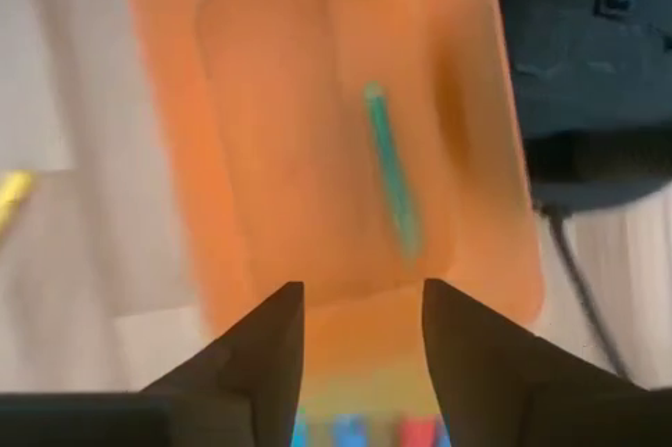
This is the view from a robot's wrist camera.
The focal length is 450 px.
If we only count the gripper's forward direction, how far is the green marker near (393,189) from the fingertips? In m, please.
Close to 0.122 m.

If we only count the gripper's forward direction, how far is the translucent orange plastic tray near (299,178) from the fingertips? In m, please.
Close to 0.126 m.

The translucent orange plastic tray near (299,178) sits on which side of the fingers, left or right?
Left, that's it.

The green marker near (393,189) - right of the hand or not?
Yep

